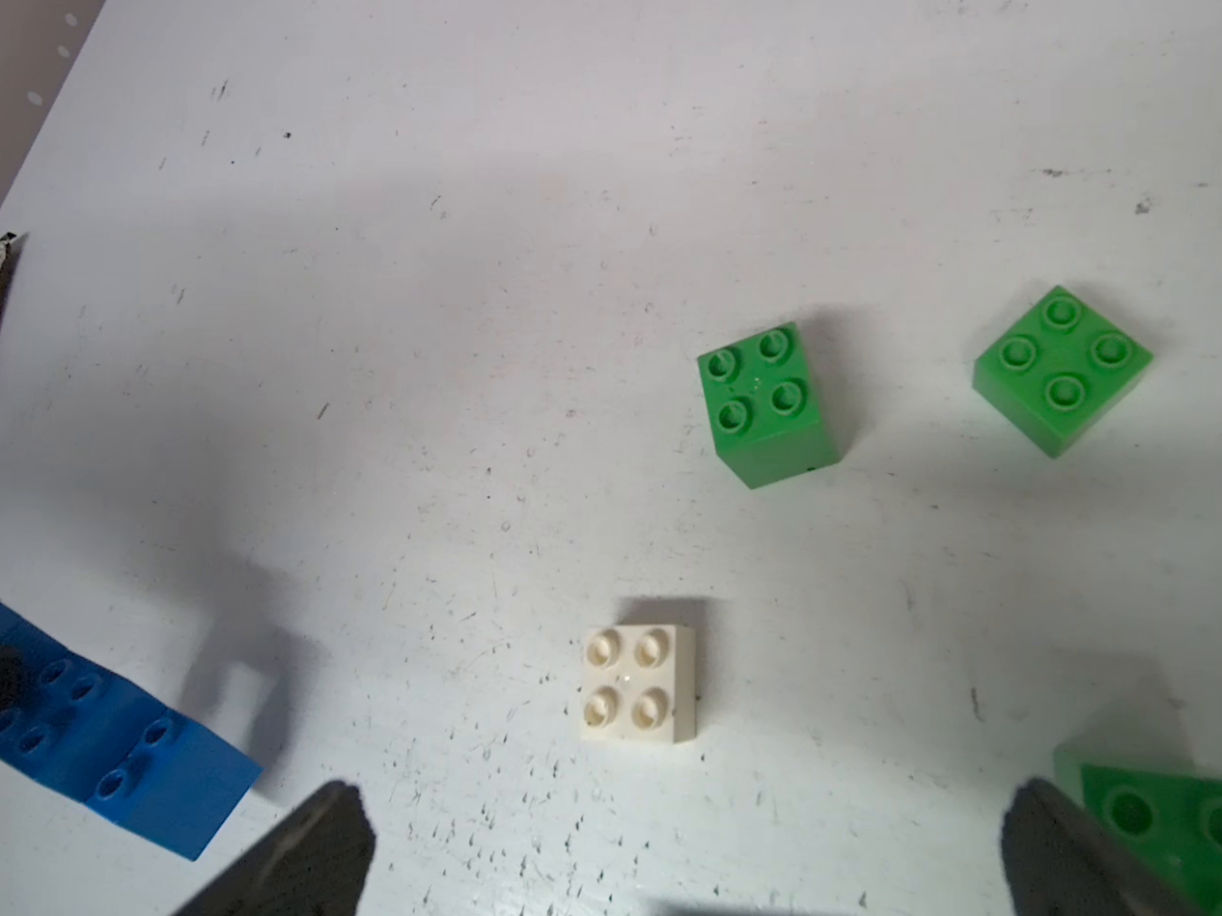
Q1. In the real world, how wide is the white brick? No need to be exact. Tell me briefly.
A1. The physical width of the white brick comes out to 3 centimeters.

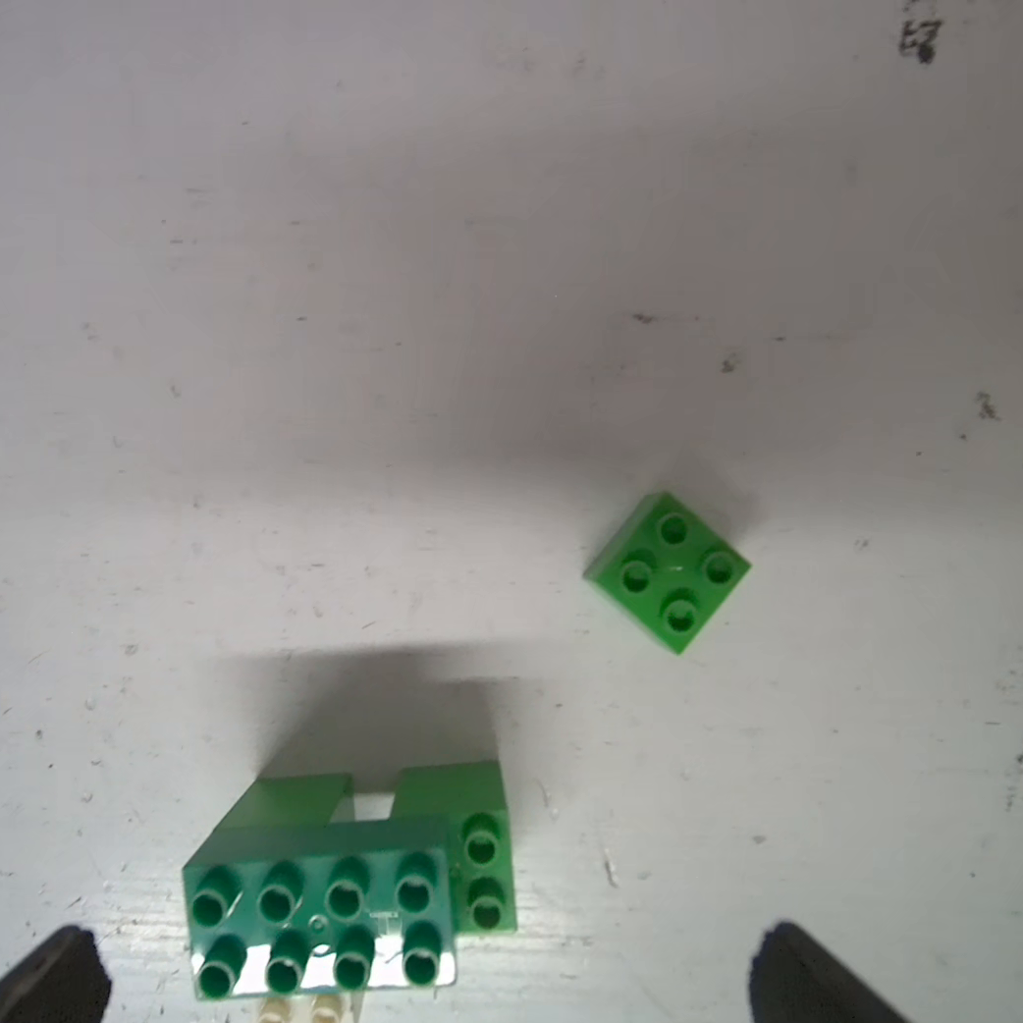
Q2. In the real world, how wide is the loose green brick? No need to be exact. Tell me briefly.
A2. The physical width of the loose green brick comes out to 3 centimeters.

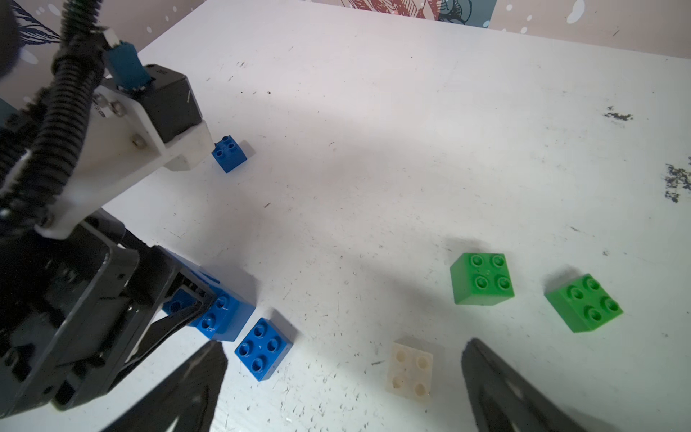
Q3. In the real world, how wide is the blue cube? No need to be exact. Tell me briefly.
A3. The physical width of the blue cube comes out to 3 centimeters.

